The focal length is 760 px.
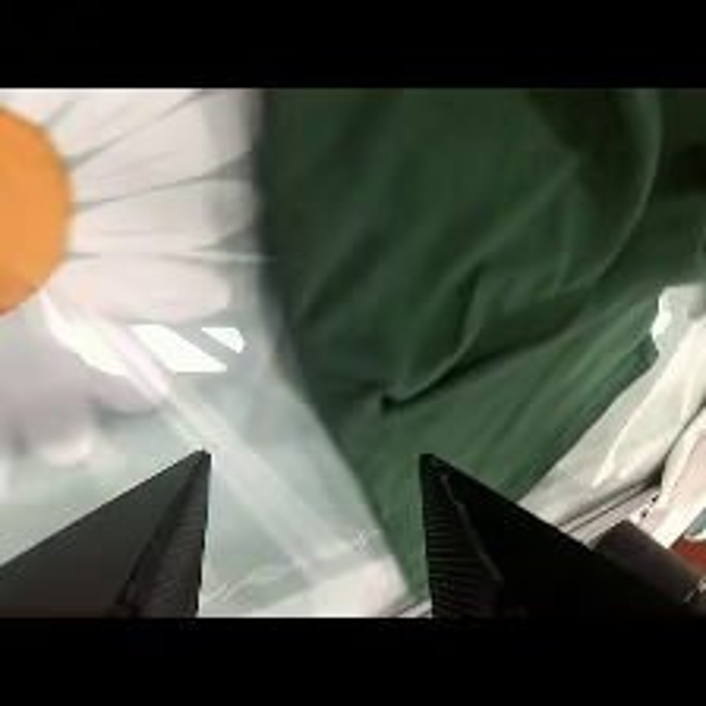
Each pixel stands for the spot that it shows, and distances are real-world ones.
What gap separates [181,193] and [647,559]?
1.699 ft

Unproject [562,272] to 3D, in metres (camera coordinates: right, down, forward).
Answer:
(0.086, -0.034, 0.278)

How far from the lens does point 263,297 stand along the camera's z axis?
17.6cm

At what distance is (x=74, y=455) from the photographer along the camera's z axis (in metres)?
0.160

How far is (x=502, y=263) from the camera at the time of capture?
24.5 centimetres

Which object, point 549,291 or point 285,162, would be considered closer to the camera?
point 285,162

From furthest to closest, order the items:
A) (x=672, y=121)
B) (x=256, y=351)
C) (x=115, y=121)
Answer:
(x=672, y=121) → (x=256, y=351) → (x=115, y=121)

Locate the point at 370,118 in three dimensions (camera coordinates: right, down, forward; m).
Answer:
(0.009, -0.054, 0.166)

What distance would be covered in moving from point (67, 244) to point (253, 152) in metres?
0.041

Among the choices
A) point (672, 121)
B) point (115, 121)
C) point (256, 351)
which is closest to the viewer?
point (115, 121)

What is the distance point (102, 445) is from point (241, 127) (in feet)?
0.242

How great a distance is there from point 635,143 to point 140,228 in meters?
0.191

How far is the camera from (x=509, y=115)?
202 mm

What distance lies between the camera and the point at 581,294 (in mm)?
304

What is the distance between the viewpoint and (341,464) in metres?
0.248

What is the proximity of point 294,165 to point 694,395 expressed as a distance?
51.9cm

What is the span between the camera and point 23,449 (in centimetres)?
15.0

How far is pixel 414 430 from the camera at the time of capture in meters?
0.270

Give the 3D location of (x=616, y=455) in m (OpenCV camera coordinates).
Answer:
(0.197, 0.062, 0.519)

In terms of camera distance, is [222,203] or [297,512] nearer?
[222,203]

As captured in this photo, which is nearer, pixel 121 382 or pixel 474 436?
pixel 121 382

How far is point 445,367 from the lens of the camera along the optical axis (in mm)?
258

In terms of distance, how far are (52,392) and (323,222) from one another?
0.071m
